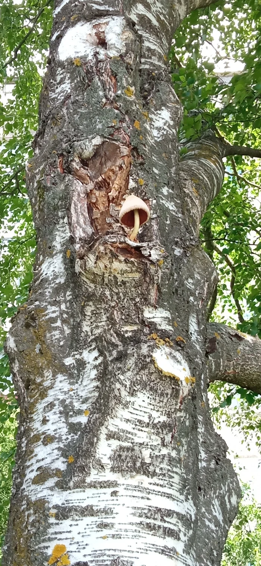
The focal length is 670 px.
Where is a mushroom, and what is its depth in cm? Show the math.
Pixel: (134, 214)
Opposite edges: (133, 239), (135, 194)
Size in the image = sqrt((135 - 133)^2 + (239 - 194)^2) = 45 px
Real size ≈ 7.1 cm
Depth = focal length * real size / size in the image = 670 * 7.1 / 45 = 105.7 cm
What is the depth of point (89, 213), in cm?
108.5
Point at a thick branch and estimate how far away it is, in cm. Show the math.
Pixel: (202, 174)
Opposite edges: (195, 230), (208, 131)
Size in the image = sqrt((208 - 195)^2 + (230 - 131)^2) = 100 px
Real size ≈ 24.7 cm
Depth = focal length * real size / size in the image = 670 * 24.7 / 100 = 165.5 cm
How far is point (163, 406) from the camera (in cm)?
99.6
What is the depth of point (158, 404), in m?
0.993
